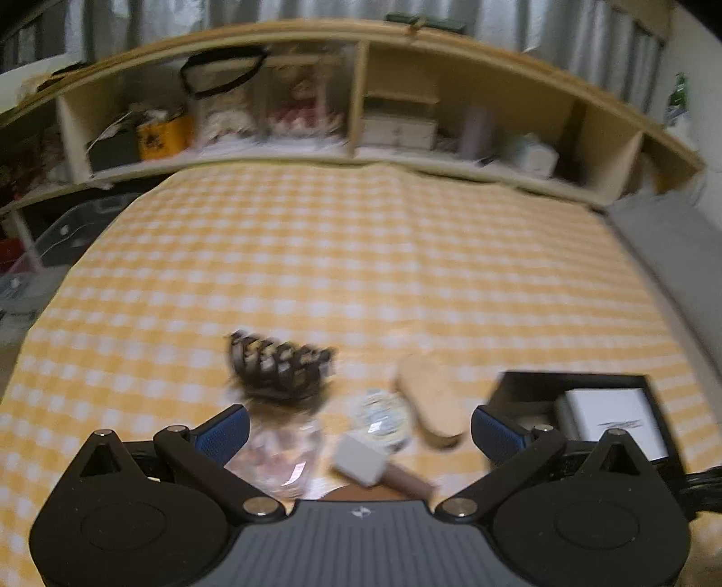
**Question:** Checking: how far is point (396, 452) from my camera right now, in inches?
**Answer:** Approximately 10.7in.

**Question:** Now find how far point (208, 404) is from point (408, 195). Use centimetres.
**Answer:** Approximately 46.3cm.

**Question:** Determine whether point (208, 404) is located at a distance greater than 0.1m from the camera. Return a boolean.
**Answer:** True

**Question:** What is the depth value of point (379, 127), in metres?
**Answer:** Approximately 0.646m.

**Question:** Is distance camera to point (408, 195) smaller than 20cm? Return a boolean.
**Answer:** False

